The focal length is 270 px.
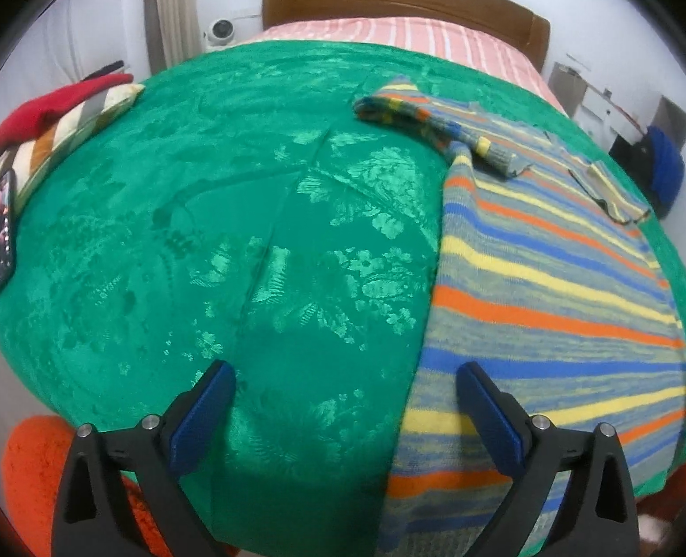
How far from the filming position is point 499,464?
6.1 cm

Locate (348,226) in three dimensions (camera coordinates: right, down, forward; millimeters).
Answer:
(3, -27, 143)

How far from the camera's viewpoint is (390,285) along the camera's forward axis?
12.5 centimetres

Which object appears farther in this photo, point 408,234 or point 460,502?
point 408,234

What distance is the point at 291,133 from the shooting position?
0.203m

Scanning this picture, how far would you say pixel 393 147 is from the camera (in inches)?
7.72

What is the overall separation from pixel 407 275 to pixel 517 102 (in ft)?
2.325

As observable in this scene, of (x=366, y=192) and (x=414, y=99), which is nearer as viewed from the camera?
(x=366, y=192)

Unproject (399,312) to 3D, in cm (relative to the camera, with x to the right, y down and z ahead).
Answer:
(2.5, 1.5, 11.9)

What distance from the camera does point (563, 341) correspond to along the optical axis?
0.110 m

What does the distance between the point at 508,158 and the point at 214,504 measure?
28.0cm

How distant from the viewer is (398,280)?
0.415 feet

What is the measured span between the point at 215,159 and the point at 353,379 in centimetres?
18.2

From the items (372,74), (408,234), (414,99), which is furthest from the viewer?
(372,74)

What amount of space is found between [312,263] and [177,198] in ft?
0.357

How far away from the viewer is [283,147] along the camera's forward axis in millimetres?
188

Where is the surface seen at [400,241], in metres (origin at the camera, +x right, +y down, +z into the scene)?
(0.030, -0.020, 0.140)

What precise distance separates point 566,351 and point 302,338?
0.139 meters

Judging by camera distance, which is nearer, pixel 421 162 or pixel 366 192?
pixel 366 192

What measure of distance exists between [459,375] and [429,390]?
14 mm

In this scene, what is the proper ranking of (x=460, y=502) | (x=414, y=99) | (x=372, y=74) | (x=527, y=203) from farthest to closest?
(x=372, y=74), (x=414, y=99), (x=527, y=203), (x=460, y=502)

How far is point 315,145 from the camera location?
0.626 feet

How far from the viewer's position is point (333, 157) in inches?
7.14
